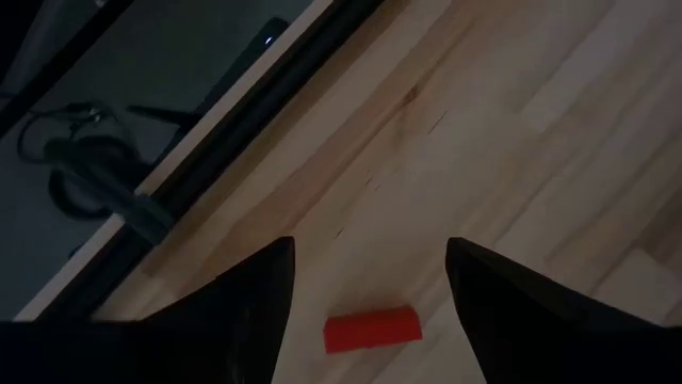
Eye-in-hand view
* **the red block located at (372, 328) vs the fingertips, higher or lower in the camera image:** Lower.
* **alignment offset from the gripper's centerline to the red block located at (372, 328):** Right by 1 centimeter, down by 10 centimeters.
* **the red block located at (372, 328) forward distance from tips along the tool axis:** 8 centimeters.
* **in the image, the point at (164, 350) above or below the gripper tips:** Below.
